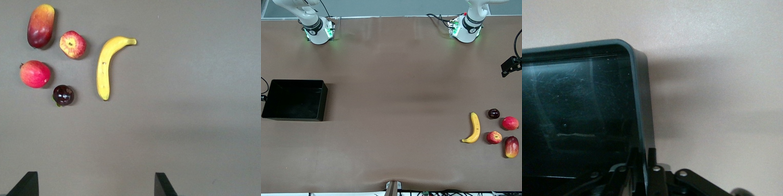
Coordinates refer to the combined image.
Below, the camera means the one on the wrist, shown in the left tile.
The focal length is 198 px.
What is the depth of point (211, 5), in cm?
55.0
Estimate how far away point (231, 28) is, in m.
0.56
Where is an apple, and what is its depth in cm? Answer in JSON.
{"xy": [72, 45], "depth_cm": 51.8}
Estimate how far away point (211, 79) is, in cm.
57.6
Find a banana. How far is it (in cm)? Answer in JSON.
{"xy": [105, 64], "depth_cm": 54.6}
